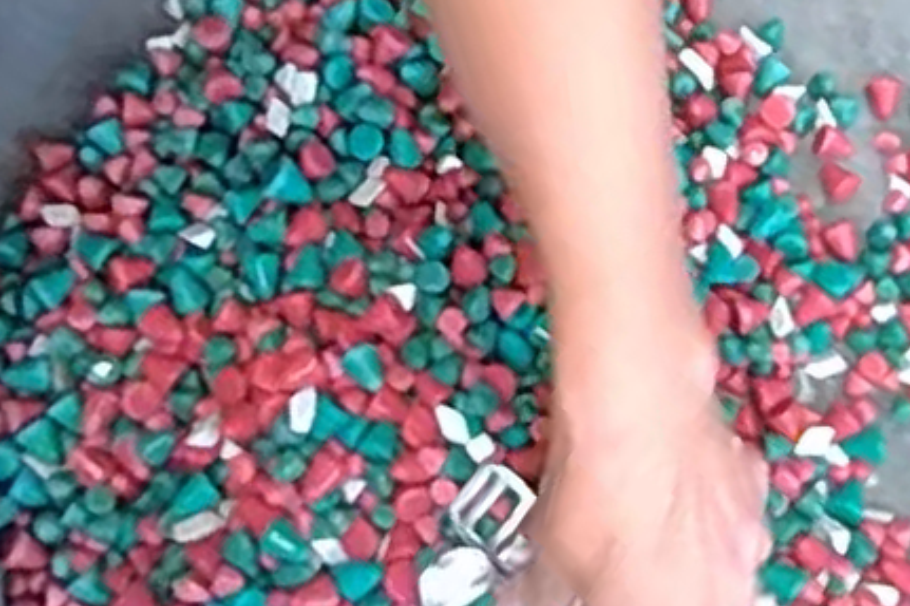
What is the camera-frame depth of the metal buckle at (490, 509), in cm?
45.2
